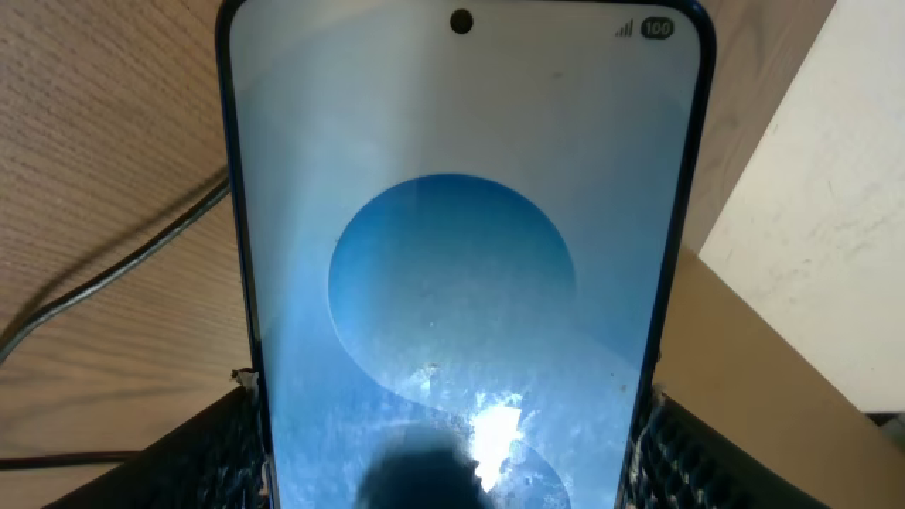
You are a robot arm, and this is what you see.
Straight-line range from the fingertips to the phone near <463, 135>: 5.7 centimetres.
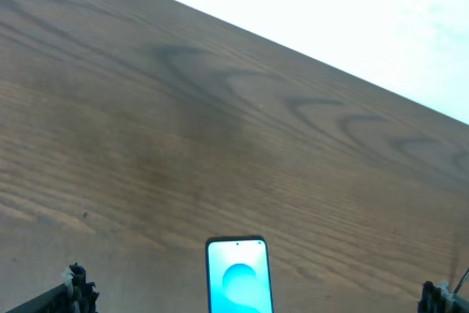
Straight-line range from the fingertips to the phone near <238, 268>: 31.8 centimetres.
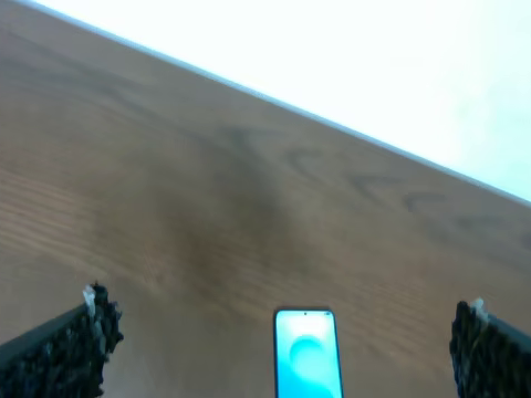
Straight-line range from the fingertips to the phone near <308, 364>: 33.5 centimetres.
